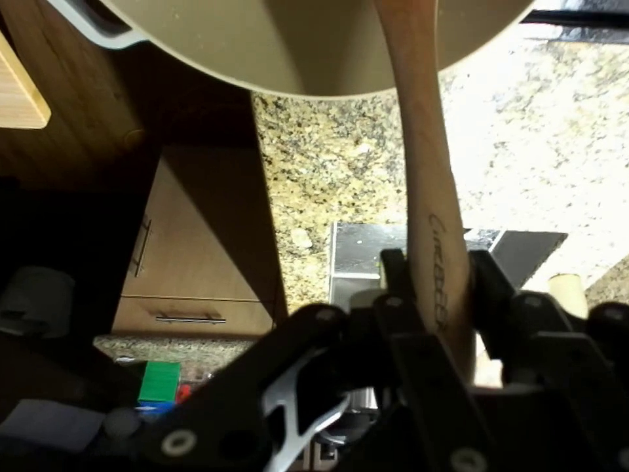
> From the camera's point of view, is the pot seen at (232, 52) or the spot at (384, 214) farther away?
The spot at (384, 214).
> From the camera's point of view, is the spot at (84, 83) or the spot at (373, 153) farther away?
The spot at (84, 83).
> From the camera's point of view, is the spot at (266, 320) or the spot at (2, 331) farther away?
The spot at (2, 331).
> From the camera's point of view, is the spot at (256, 324) or the spot at (462, 391) farther away?
The spot at (256, 324).
